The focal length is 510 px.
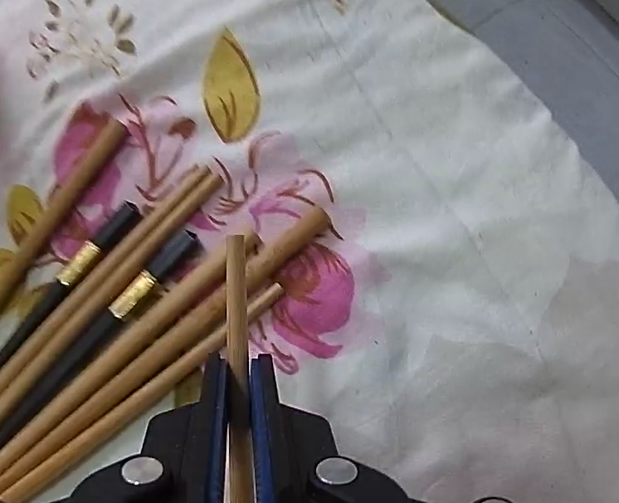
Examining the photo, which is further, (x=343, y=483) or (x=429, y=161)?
(x=429, y=161)

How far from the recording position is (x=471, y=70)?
19.4cm

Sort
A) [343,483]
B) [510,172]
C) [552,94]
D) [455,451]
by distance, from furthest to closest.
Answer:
[552,94] > [510,172] > [455,451] > [343,483]

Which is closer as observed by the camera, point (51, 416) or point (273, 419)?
point (273, 419)

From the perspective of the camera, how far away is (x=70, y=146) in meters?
0.201

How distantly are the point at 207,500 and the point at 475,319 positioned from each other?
12.2 centimetres

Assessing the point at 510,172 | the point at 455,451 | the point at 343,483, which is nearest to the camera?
the point at 343,483

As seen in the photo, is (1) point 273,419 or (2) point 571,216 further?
(2) point 571,216

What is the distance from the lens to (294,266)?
18.1 cm

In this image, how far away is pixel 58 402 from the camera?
0.552 feet

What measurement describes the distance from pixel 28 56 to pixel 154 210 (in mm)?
124

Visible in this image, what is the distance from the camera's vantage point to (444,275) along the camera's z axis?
0.173m

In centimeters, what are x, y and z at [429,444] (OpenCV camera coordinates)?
(4.2, 6.4, 16.0)

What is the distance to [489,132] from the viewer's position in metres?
0.185

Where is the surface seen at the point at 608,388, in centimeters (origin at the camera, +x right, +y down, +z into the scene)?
(10.9, 4.8, 15.6)

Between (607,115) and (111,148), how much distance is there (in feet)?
1.847

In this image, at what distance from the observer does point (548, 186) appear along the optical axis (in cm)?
17.7

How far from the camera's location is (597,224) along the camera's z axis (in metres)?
0.172

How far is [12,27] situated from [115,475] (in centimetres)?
25.8

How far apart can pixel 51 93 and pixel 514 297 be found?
216 millimetres

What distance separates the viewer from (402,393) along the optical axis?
16.5 centimetres

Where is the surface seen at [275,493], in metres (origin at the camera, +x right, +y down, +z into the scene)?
(-0.004, 0.039, 0.076)

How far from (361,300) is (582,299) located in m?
0.081
